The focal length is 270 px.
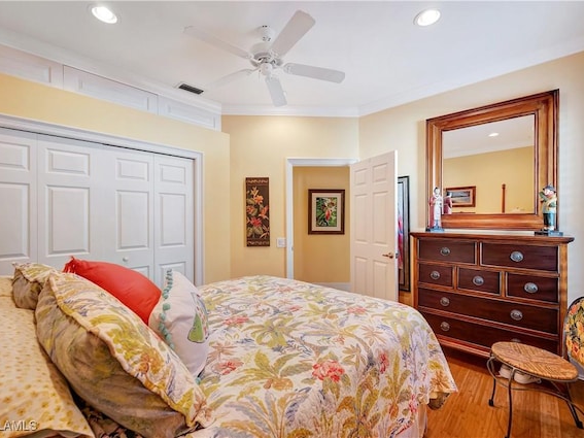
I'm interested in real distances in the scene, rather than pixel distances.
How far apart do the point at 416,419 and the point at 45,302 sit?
5.43 ft

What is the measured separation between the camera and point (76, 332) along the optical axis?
0.64 metres

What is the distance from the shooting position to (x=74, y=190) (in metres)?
2.40

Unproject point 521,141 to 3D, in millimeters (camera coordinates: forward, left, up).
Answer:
(2402, -2045, 689)

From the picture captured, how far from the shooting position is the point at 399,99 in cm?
314

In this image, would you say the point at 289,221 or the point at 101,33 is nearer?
the point at 101,33

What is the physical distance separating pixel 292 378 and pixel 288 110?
3.16 metres

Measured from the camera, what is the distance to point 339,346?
44.1 inches

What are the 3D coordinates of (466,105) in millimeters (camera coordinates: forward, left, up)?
(2728, -1755, 1144)

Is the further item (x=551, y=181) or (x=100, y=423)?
(x=551, y=181)

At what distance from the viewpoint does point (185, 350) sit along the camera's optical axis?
2.96 feet

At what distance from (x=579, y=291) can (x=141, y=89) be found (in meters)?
4.32

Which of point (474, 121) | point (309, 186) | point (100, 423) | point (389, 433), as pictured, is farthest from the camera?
point (309, 186)

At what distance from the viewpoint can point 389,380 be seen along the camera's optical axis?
1181 millimetres

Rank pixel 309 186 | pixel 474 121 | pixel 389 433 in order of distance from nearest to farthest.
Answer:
pixel 389 433 < pixel 474 121 < pixel 309 186

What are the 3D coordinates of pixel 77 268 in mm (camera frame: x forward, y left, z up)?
(1132, 879, -202)

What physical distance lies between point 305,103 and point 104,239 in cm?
262

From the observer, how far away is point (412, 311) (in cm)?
158

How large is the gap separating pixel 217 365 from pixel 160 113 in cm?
280

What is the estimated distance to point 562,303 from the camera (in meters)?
1.93

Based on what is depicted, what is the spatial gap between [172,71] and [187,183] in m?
1.15

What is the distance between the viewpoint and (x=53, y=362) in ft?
2.19

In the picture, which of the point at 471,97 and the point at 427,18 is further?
the point at 471,97
